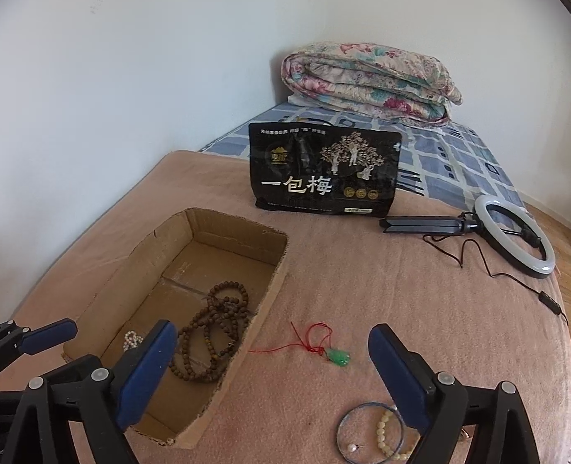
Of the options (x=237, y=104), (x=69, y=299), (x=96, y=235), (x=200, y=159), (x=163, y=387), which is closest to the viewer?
(x=163, y=387)

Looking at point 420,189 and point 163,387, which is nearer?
point 163,387

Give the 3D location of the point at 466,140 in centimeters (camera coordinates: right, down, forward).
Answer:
(84.3, -44.1, 91.3)

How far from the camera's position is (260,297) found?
299mm

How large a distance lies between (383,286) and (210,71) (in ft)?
2.369

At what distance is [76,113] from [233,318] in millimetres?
463

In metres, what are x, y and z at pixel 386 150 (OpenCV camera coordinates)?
(0.156, -0.127, 0.359)

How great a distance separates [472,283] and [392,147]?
0.806 ft

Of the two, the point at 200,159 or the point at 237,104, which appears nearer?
the point at 200,159

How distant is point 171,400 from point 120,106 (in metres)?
0.541

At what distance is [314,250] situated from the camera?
1.207 feet

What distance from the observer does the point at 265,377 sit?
0.757 ft

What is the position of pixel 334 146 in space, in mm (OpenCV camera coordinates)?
(74, -129, 365)

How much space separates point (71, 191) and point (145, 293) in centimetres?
28.8

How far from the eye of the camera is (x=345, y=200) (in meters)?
0.408

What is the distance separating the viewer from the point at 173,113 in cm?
56.1

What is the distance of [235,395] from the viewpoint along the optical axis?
0.214 metres

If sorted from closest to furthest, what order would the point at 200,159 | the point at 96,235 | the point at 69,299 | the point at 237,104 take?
the point at 69,299 → the point at 96,235 → the point at 200,159 → the point at 237,104

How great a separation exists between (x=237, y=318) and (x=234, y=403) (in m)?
0.098

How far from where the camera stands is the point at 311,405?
8.16 inches

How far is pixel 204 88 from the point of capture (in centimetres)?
63.4

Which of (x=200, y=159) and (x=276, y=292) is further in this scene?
(x=200, y=159)

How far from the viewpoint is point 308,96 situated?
3.213 ft
